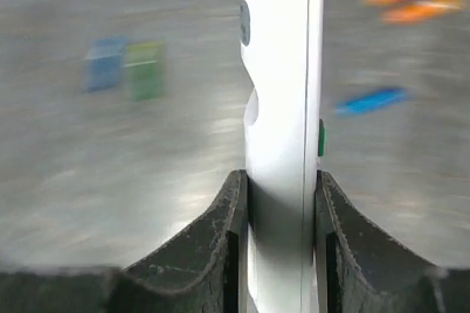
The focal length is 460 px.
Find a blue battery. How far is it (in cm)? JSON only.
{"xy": [378, 99], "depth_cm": 31.6}
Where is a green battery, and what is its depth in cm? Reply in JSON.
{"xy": [144, 56], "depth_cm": 34.1}
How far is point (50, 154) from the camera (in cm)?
34.9
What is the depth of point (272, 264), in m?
0.14
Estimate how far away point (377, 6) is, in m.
0.32
